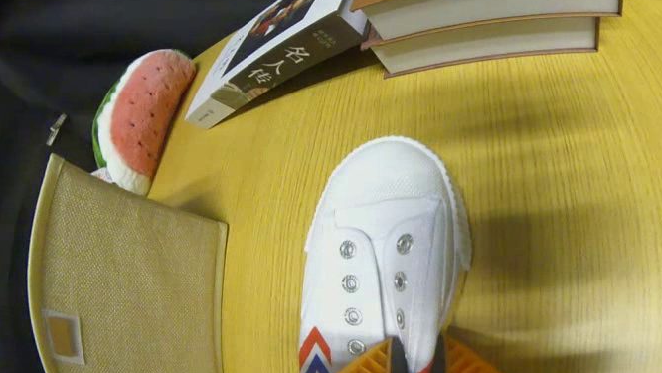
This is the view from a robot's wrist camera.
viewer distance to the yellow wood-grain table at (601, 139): 5 in
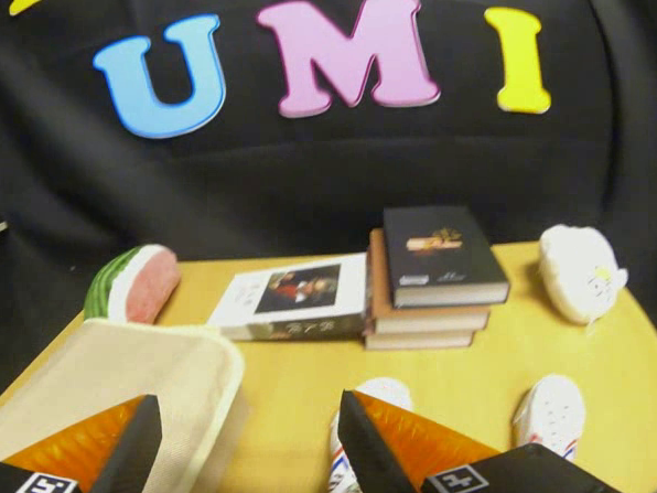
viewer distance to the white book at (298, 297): 23 in
